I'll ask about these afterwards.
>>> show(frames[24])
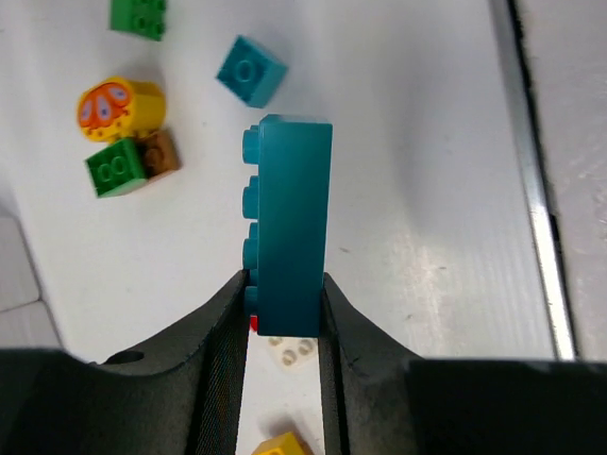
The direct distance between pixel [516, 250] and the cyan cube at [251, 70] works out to 18.9 cm.
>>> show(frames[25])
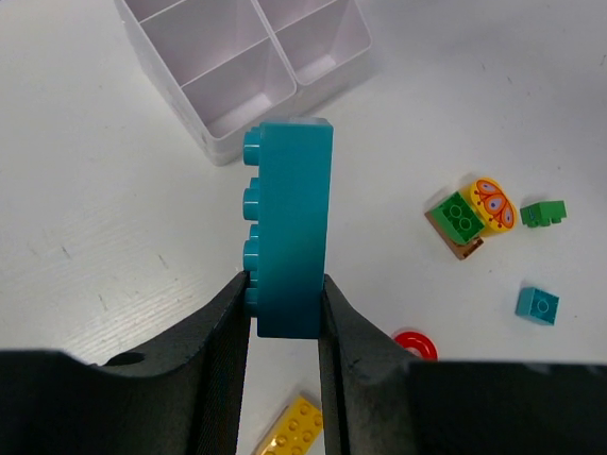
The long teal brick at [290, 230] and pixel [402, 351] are 4.9 cm apart.
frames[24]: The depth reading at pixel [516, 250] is 22.9 cm.
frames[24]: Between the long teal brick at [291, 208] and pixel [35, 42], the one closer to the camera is the long teal brick at [291, 208].
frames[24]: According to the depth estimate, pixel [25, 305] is 40.8 cm from the camera.
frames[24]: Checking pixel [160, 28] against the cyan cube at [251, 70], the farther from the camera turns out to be pixel [160, 28].
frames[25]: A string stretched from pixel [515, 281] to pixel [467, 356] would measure 10.1 cm.
